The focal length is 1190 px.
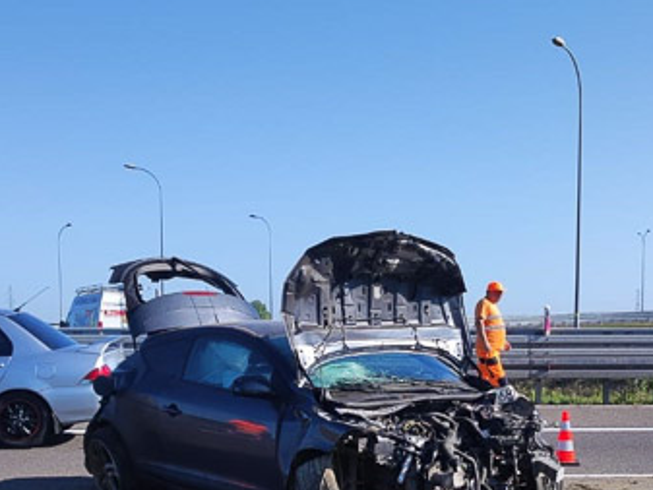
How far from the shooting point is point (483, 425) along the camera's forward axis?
7.41m

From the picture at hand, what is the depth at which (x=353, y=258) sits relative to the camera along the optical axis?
8.43 meters

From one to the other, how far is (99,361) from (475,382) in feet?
18.8

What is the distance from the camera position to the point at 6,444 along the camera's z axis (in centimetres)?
1253

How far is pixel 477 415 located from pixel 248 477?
63.7 inches

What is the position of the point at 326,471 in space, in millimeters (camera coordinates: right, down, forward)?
(1, 1360, 7058)

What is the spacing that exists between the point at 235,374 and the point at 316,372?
2.28 ft

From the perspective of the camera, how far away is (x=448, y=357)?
28.4 ft

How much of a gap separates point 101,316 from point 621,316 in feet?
190

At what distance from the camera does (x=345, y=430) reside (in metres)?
7.15

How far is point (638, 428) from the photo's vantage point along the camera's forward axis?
1419cm

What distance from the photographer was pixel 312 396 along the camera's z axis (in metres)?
7.62

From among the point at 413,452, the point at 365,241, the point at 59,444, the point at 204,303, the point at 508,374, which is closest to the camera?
the point at 413,452

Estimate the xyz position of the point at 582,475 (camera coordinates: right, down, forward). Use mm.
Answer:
(2308, 2080, 10527)

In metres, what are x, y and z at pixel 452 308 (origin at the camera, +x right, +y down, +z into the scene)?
(0.95, 0.48, 8.91)

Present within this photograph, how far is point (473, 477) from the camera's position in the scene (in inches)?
284

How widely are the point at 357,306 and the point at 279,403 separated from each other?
3.62 feet

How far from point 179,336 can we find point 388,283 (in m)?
1.64

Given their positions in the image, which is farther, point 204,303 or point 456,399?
point 204,303

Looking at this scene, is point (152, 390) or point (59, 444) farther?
point (59, 444)

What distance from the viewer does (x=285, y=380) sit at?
7.85 metres

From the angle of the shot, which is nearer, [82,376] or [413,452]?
[413,452]

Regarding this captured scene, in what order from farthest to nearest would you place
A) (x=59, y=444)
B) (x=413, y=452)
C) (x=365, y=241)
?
1. (x=59, y=444)
2. (x=365, y=241)
3. (x=413, y=452)
